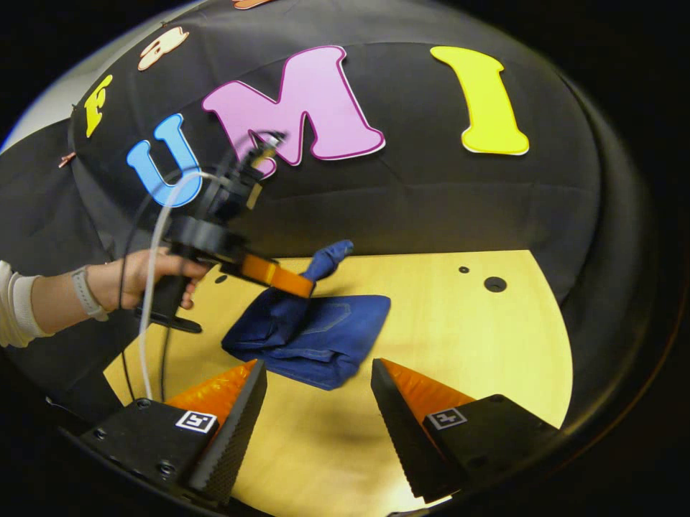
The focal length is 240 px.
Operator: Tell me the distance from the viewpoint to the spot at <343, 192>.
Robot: 48.4 centimetres
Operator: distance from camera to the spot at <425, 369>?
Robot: 30.4 centimetres
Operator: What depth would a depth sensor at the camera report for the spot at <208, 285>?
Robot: 74.4 centimetres
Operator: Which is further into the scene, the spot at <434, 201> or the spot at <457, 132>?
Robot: The spot at <434, 201>
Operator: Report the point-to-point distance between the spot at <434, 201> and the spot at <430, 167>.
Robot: 8.5 centimetres
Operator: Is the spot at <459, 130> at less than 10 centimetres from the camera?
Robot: Nope
